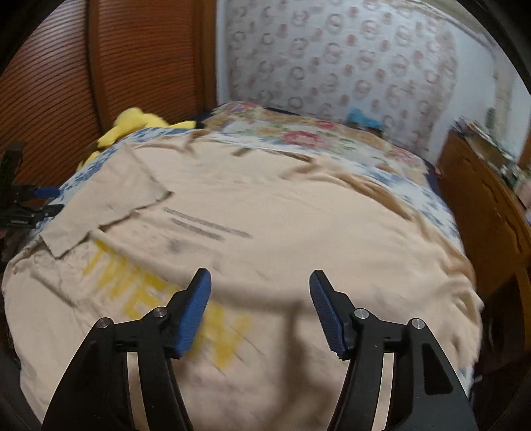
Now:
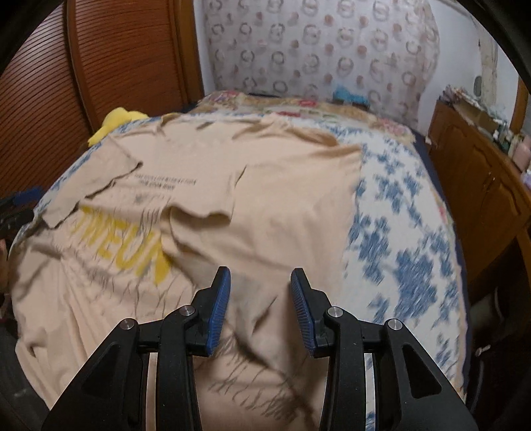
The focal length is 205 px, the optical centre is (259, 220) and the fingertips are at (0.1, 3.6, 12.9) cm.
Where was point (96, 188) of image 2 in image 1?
[114, 217]
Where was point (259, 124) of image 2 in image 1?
[313, 166]
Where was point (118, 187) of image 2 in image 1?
[143, 222]
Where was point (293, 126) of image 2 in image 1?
[344, 172]
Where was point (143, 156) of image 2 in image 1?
[171, 182]
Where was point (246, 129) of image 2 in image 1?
[296, 168]
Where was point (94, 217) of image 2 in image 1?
[114, 259]
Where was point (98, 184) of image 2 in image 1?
[115, 211]
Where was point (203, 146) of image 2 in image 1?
[248, 182]
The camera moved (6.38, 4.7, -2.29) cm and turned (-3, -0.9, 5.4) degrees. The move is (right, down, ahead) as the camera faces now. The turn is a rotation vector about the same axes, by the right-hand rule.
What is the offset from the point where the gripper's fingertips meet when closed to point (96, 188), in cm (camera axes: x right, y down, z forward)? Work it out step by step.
Same point in image 1: (114, 217)
Lens distortion: too large to triangulate
Depth by eye ≈ 22.0 cm
Right of the camera ≈ -23.1 cm
Down from the camera ≈ -4.5 cm
From the fingertips = (right, down, depth) − fingertips = (-23.1, -4.5, 22.0) − (0.1, 3.6, 12.9) = (-23.2, -8.1, 9.1) cm
Between the fingers? no
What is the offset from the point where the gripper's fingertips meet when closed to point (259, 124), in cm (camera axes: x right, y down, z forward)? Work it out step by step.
Same point in image 1: (313, 166)
Lens distortion: small
With the camera's turn undone = (313, 166) rotated by (3, 0.9, -5.4) degrees = (311, 149)
Parallax in x = 311 − 259 = 52 px
Pixels from centre = 311 − 259 = 52 px
Depth = (focal length × move right − pixels from centre × move ahead) / parallax = (205 × 6.38 − 52 × (-2.29)) / 52 = (1307.9 − (-119.08)) / 52 = 1426.98 / 52 = 27.4 cm
Right of the camera ≈ 0.0 cm
Down from the camera ≈ -13.8 cm
From the fingertips = (right, down, depth) − fingertips = (0.0, -13.8, 27.4) − (0.1, 3.6, 12.9) = (-0.1, -17.4, 14.5) cm
Between the fingers? no
